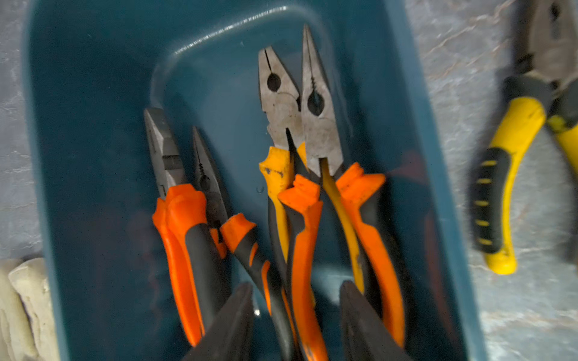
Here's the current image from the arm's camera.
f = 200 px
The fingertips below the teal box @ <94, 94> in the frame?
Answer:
Yes.
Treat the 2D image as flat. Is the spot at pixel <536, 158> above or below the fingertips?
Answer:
In the 2D image, the spot at pixel <536, 158> is above the fingertips.
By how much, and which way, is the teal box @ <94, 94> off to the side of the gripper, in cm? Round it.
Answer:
That's 11 cm left.
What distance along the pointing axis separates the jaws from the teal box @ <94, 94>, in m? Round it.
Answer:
0.06 m or so.
